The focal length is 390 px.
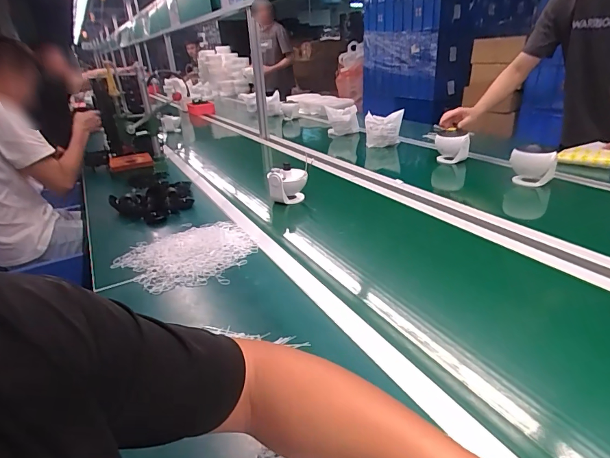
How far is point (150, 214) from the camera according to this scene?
3.473ft

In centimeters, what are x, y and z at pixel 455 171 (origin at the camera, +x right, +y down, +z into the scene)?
(57.7, -22.2, 148.2)

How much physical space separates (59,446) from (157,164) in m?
1.355

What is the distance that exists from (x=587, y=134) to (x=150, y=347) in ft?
5.267

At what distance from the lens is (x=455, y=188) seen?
149.7 cm

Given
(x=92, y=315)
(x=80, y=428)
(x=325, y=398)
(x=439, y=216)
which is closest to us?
(x=80, y=428)

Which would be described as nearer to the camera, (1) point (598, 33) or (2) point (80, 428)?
(2) point (80, 428)

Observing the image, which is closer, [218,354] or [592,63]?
[218,354]

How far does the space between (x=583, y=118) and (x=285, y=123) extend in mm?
1677

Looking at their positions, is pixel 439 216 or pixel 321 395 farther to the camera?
pixel 439 216

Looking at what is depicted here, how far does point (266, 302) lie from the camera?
0.734 metres

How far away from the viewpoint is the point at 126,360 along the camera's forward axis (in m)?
0.274

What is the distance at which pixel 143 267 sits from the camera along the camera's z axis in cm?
83.0

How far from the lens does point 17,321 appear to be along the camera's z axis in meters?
0.220

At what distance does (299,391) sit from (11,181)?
1.329 m

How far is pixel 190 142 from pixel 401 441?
2682 mm

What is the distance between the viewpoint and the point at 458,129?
1.472 m

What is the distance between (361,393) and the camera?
33.0 cm

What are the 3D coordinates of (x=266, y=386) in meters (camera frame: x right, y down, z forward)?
(-0.035, 0.142, 0.348)

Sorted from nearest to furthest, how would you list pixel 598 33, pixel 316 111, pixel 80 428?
pixel 80 428 < pixel 598 33 < pixel 316 111

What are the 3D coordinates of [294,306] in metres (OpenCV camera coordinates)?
(-0.020, 0.143, 0.715)

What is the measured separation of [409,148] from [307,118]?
99.7cm

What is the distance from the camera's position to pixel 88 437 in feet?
0.808
